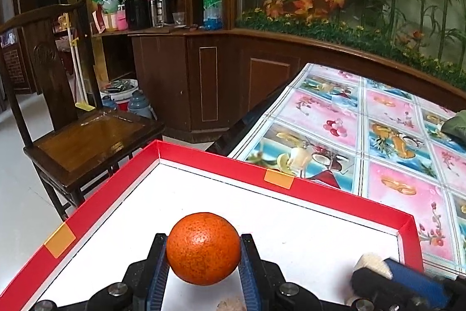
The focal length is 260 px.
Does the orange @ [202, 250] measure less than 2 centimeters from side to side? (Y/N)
N
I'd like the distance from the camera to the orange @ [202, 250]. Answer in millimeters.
99 millimeters
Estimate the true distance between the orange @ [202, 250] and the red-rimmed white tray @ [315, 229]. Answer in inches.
5.5 inches
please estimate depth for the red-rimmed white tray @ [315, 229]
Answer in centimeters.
19.8 centimeters
